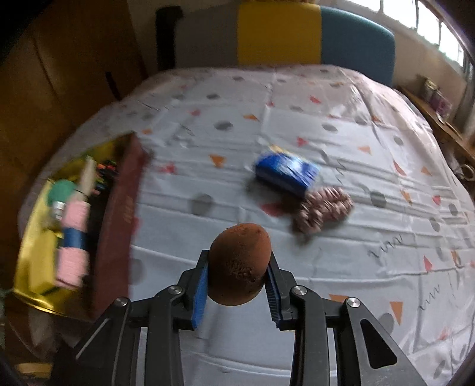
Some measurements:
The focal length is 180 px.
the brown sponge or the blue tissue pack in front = brown sponge
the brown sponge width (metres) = 0.03
